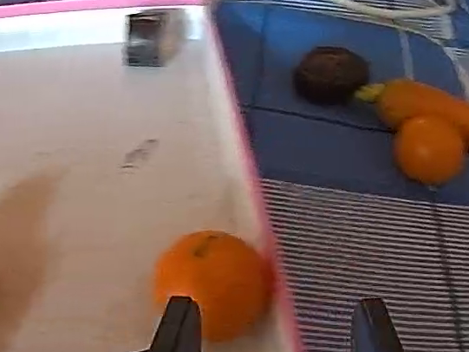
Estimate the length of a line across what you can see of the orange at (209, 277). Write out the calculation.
Physical span: about 4.0 cm
Endpoints: (168, 247), (264, 318)
Span in the image = sqrt((264 - 168)^2 + (318 - 247)^2) = 119 px
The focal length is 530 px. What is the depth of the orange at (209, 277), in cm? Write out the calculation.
Depth = focal length * physical span / span in the image = 530 * 4.0 / 119 = 17.8 cm
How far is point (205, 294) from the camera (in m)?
0.166
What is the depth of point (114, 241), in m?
0.213
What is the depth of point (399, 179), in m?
0.265
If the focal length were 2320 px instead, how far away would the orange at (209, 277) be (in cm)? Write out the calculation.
Depth = focal length * physical span / span in the image = 2320 * 4.0 / 119 = 78.0 cm
